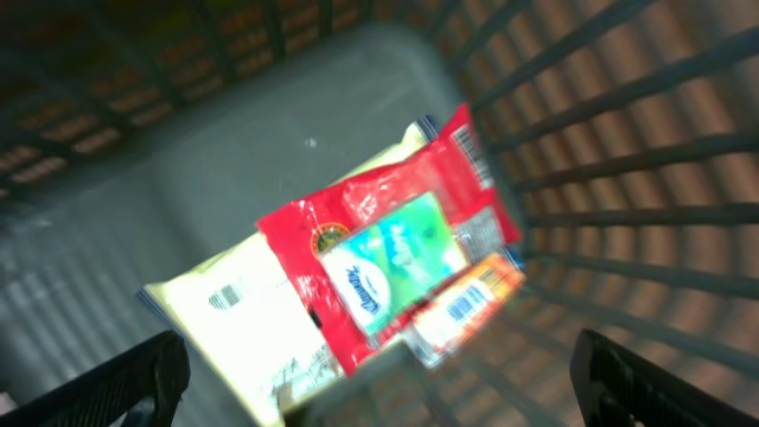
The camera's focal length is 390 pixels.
Distance from the fingertips to the packet located at (452, 318): 5.5 in.
